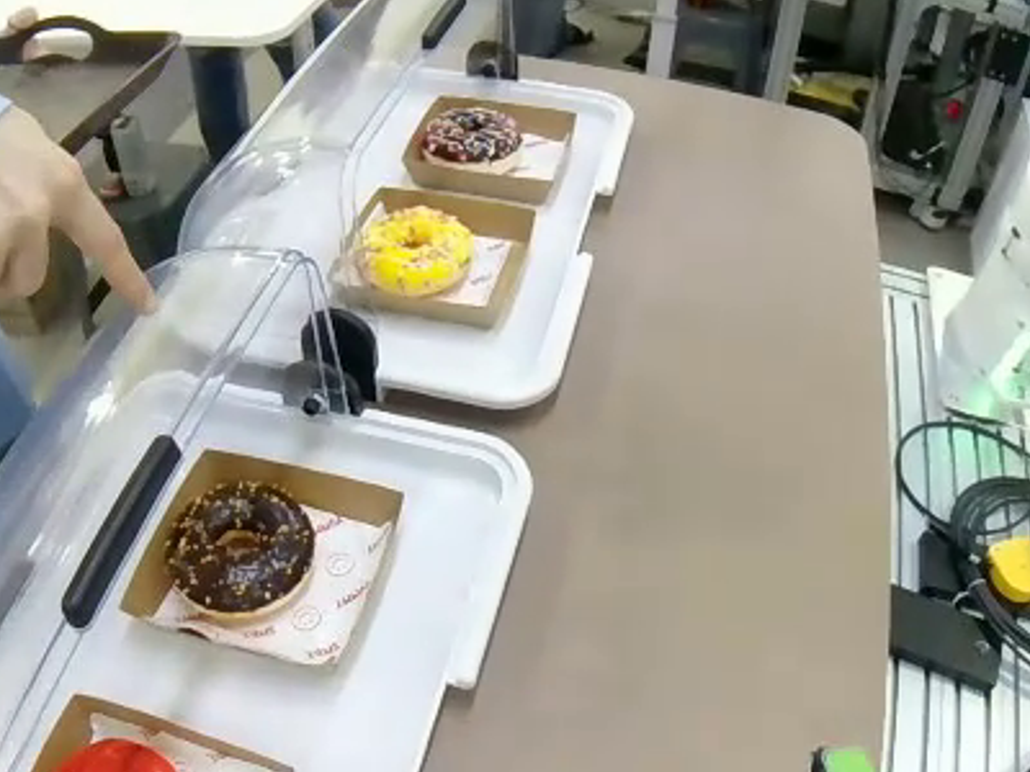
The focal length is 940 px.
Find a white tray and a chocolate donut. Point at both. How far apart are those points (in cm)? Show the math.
White tray: pixel (351, 724), depth ≈ 52.4 cm
Chocolate donut: pixel (243, 544), depth ≈ 56.8 cm
Offset across the image ≈ 12.5 cm
Depth offset = 56.8 − 52.4 = 4.4 cm
Total distance = √(offset across the image² + depth offset²) = √(12.5² + 4.4²) = 13.3 cm
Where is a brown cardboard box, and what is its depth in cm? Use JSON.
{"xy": [552, 124], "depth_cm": 85.7}
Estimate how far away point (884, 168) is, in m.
2.192
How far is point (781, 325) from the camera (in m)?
0.727
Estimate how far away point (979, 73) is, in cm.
191.3
